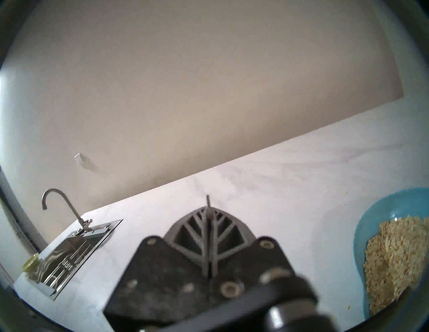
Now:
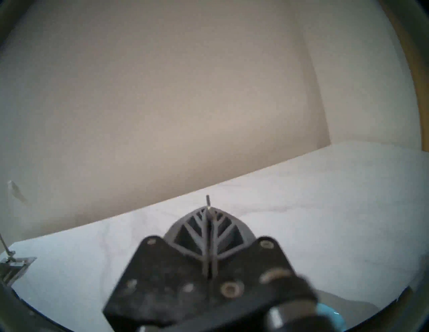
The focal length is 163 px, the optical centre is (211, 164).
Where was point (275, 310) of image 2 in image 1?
on the gripper
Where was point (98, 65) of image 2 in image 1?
[164, 22]
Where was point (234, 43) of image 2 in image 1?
out of view
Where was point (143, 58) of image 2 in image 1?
[212, 7]
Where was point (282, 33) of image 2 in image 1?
out of view
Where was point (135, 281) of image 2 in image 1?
on the gripper
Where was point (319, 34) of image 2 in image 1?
out of view
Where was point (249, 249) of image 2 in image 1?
on the gripper
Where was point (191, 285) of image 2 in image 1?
on the gripper
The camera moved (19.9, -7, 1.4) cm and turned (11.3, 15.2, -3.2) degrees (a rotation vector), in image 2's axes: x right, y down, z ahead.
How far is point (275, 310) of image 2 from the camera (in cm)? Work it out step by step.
In image 1: it moves with the camera, so can't triangulate
Depth by eye ≈ 3.8 cm
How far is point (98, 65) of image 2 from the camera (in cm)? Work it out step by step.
In image 1: (164, 22)
Lens distortion: too large to triangulate
Depth by eye ≈ 74.8 cm
